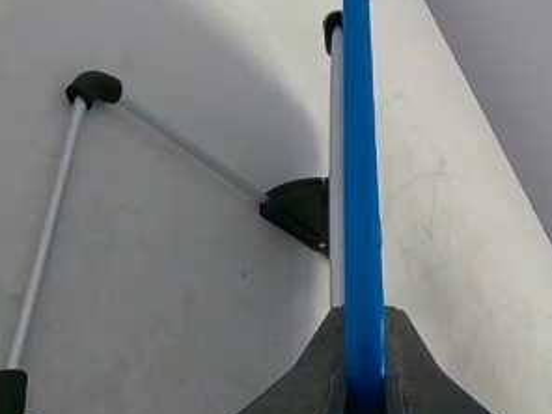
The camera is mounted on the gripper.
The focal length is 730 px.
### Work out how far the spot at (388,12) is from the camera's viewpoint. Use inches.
~26 in

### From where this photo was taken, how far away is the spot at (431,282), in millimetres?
~483 mm

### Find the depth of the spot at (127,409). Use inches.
~10 in

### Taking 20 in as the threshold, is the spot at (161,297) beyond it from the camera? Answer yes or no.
No

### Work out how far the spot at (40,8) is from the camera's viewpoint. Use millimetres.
~313 mm

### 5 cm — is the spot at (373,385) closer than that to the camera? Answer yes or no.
No

